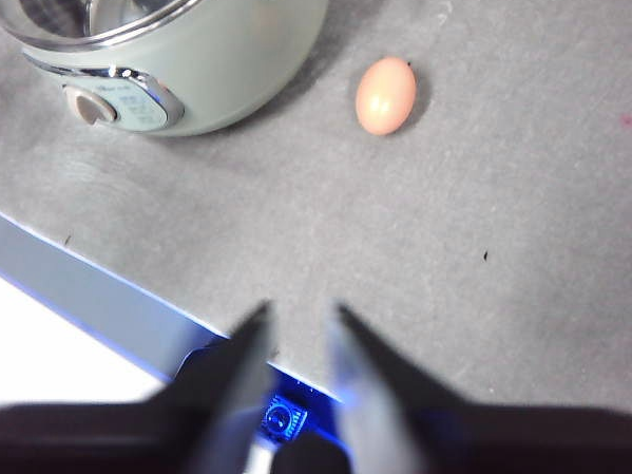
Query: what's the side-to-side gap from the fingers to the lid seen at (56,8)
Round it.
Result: Should be 20 centimeters left.
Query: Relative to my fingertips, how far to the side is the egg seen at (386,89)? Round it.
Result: 6 centimeters right or so.
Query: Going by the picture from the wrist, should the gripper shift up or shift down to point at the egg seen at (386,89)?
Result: Looks like up.
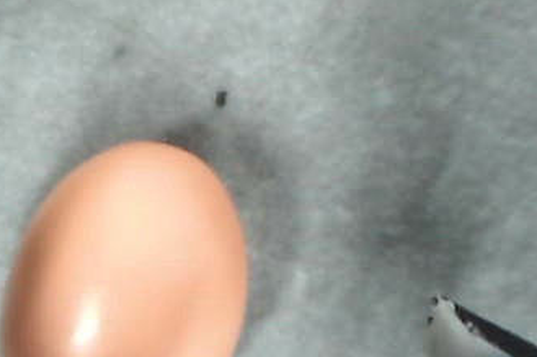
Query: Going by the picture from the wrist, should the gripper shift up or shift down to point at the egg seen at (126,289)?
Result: Looks like up.
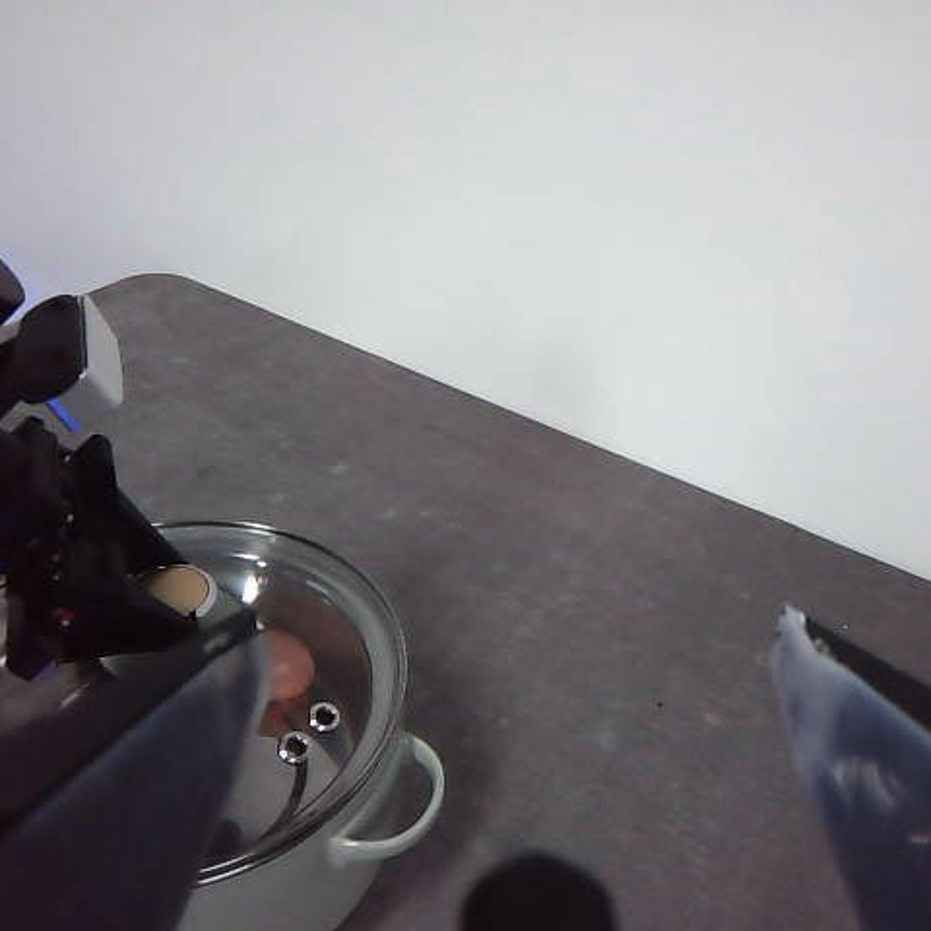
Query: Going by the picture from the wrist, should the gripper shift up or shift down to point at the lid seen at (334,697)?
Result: Looks like down.
